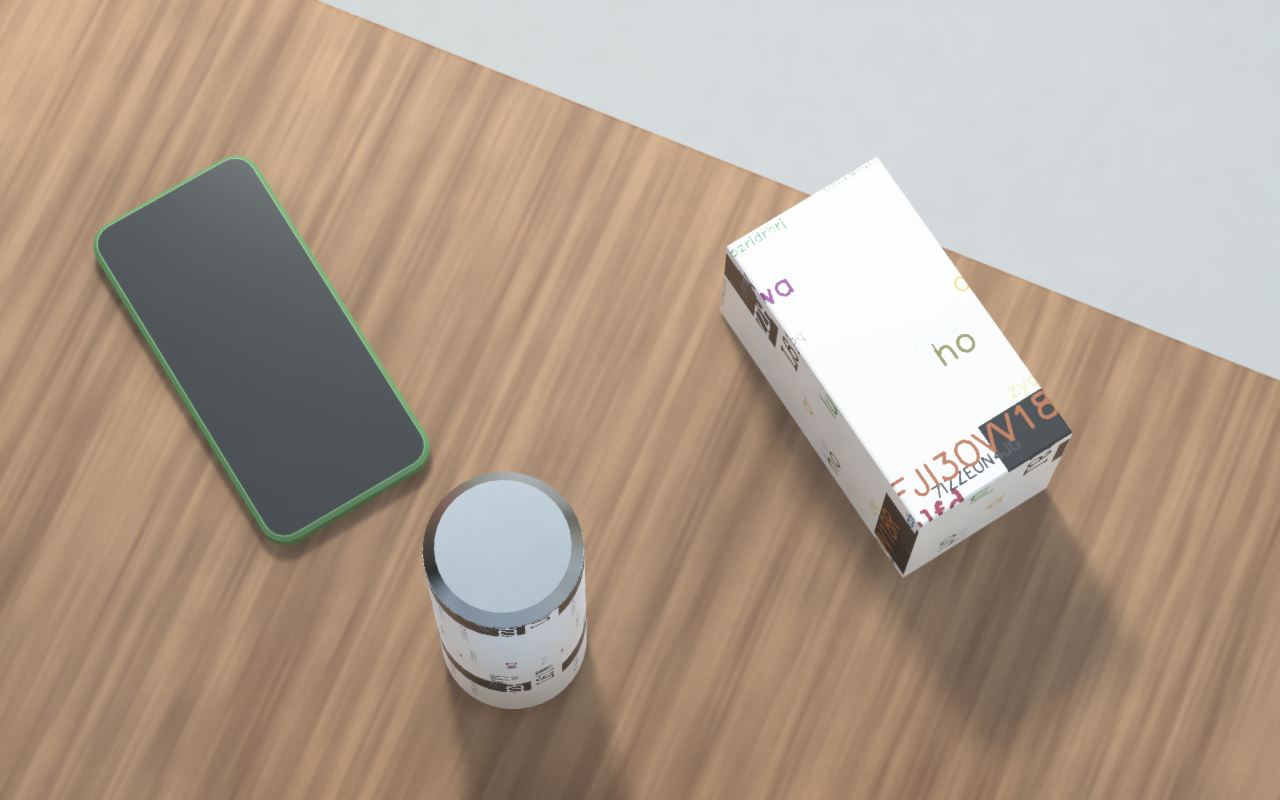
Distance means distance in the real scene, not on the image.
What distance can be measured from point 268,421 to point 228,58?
0.502ft

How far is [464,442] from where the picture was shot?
3.840ft

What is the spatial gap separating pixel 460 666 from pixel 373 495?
9.1 cm

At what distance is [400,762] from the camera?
1133 millimetres

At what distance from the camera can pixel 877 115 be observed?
2.005 m

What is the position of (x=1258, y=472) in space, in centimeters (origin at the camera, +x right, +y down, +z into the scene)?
(23.2, 2.7, 117.0)

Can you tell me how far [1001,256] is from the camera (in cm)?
197.6

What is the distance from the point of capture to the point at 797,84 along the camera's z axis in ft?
6.597

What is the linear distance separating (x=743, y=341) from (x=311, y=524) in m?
0.177

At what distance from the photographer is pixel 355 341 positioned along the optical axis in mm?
1174

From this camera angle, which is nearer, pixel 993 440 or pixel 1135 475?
pixel 993 440

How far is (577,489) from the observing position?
116.5cm

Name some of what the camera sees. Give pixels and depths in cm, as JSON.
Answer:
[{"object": "can", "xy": [508, 588], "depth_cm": 101.5}]

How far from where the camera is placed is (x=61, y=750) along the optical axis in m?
1.133

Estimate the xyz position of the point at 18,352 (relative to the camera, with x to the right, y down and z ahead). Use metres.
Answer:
(-0.235, -0.018, 1.180)

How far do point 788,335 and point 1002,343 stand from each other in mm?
76

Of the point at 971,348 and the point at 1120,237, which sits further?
the point at 1120,237

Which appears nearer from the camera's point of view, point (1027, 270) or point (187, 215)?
point (187, 215)
